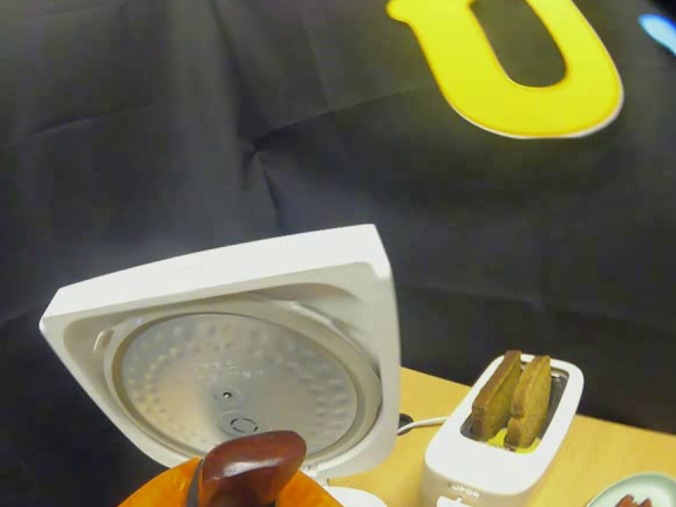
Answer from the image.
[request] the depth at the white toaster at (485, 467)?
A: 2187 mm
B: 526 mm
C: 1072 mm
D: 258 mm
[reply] D: 258 mm
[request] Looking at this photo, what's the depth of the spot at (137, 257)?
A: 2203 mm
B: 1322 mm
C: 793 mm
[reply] C: 793 mm
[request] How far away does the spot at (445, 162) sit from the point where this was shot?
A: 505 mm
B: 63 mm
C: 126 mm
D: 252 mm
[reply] A: 505 mm
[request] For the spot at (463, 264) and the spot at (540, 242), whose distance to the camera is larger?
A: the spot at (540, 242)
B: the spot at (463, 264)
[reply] B: the spot at (463, 264)
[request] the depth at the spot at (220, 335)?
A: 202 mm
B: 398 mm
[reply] A: 202 mm
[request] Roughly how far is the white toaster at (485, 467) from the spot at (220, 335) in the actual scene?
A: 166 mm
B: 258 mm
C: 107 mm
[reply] B: 258 mm
